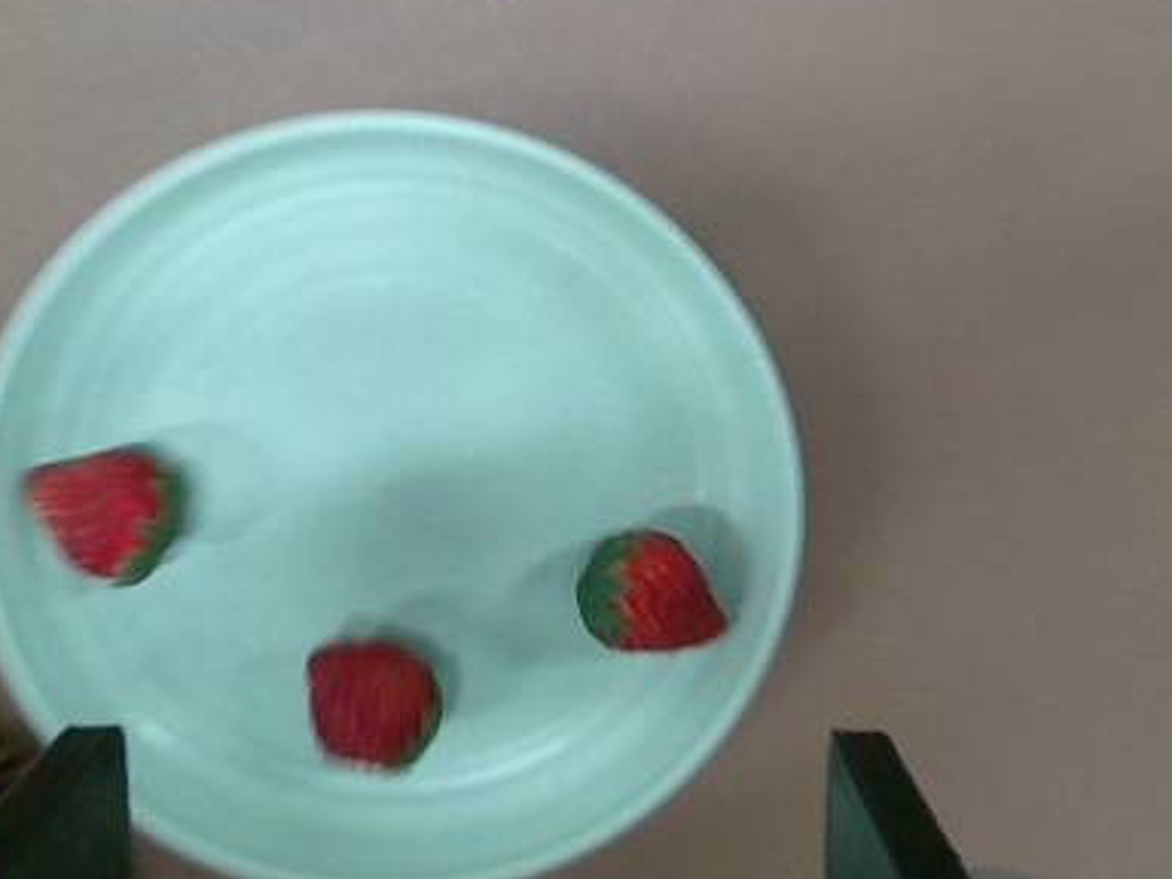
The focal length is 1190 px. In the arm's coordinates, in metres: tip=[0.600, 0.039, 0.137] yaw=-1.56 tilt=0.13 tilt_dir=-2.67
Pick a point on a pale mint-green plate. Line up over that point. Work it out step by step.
Pale mint-green plate: at (428, 358)
Where the gripper would land: (483, 437)
Error right in the picture ≈ -0.013 m
Error up in the picture ≈ 0.021 m
Picture right, in the arm's axes = (cos(yaw), sin(yaw)) = (cos(-1.56), sin(-1.56)) = (0.011, -1.000)
Picture up, in the arm's axes = (-sin(yaw), cos(yaw)) = (1.000, 0.011)
Move = error right * picture right + error up * picture up = -0.013 * (0.011, -1.000) + 0.021 * (1.000, 0.011) = (0.021, 0.013) m
Target = tip + move = (0.600, 0.039) + (0.021, 0.013) = (0.621, 0.052) m
Distance to move = sqrt(0.021^2 + 0.013^2) = 0.025 m
Already lined up (within 0.02 m)? 0.025 >= 0.02, so no
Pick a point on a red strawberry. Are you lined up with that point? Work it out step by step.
Red strawberry: at (645, 593)
Where the gripper would land: (483, 437)
Error right in the picture ≈ 0.039 m
Error up in the picture ≈ -0.032 m
Picture right, in the arm's axes = (cos(yaw), sin(yaw)) = (cos(-1.56), sin(-1.56)) = (0.011, -1.000)
Picture up, in the arm's axes = (-sin(yaw), cos(yaw)) = (1.000, 0.011)
Move = error right * picture right + error up * picture up = 0.039 * (0.011, -1.000) + (-0.032) * (1.000, 0.011) = (-0.032, -0.039) m
Target = tip + move = (0.600, 0.039) + (-0.032, -0.039) = (0.568, 0.000) m
Distance to move = sqrt((-0.032)^2 + (-0.039)^2) = 0.050 m
Lined up (within 0.02 m)? 0.050 >= 0.02, so no
